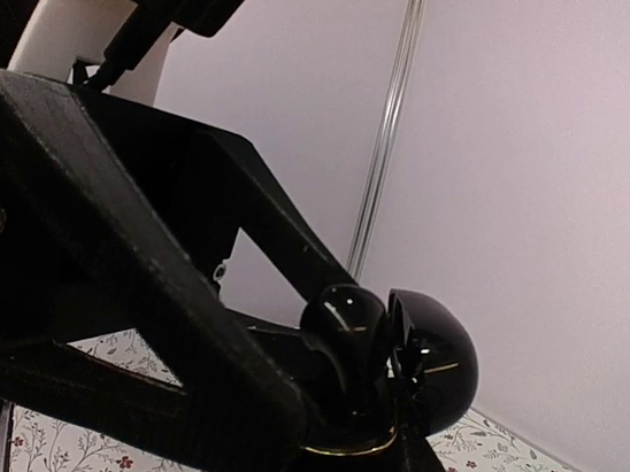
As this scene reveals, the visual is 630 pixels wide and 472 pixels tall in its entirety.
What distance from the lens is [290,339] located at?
0.090m

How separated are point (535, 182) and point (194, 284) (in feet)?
2.307

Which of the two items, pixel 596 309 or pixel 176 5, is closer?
pixel 176 5

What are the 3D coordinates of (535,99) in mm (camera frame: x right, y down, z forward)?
(408, -254, 619)

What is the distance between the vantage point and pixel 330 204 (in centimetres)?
92.0

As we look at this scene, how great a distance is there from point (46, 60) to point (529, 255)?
69.8 centimetres

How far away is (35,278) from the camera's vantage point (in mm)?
65

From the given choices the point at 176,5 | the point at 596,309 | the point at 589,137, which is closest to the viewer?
the point at 176,5

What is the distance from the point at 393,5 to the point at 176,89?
591mm

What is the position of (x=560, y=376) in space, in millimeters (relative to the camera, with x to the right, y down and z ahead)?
(399, 235, 528)

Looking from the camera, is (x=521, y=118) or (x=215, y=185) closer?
(x=215, y=185)

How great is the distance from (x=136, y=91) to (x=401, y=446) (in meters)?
0.118

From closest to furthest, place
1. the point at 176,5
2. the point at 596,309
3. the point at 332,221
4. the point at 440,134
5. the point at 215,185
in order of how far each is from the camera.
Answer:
the point at 176,5 < the point at 215,185 < the point at 596,309 < the point at 440,134 < the point at 332,221

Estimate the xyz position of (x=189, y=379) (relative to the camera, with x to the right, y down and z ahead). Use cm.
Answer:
(-1.6, 1.8, 4.5)

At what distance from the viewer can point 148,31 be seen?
0.086m

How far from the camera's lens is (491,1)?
2.311 feet

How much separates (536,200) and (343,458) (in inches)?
26.46

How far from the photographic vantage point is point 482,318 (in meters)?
0.675

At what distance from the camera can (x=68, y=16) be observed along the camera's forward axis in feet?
0.253

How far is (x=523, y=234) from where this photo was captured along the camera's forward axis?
62.5 cm

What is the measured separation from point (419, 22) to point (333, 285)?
101.3 centimetres

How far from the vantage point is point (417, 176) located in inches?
33.59

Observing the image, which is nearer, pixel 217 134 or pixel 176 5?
pixel 176 5
